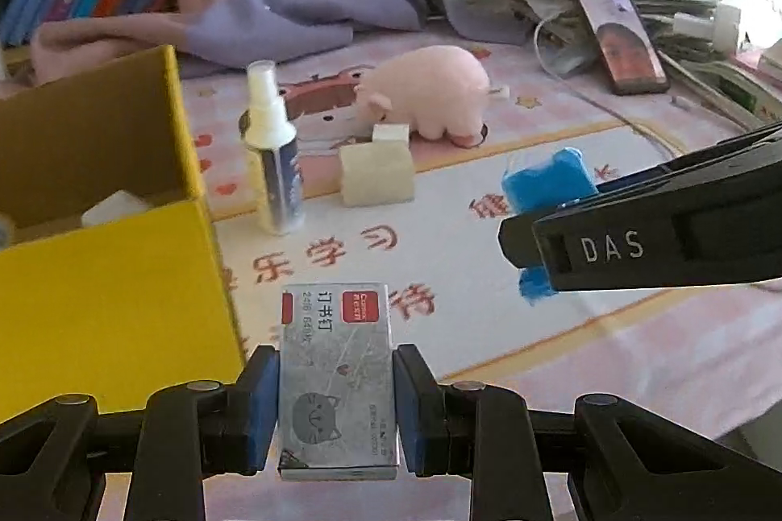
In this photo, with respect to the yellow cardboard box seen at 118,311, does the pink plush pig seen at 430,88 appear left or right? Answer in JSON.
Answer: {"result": "right"}
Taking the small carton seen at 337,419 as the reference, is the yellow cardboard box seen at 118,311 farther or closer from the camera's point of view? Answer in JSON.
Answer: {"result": "farther"}
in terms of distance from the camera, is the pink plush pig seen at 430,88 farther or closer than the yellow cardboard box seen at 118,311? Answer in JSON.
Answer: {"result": "farther"}
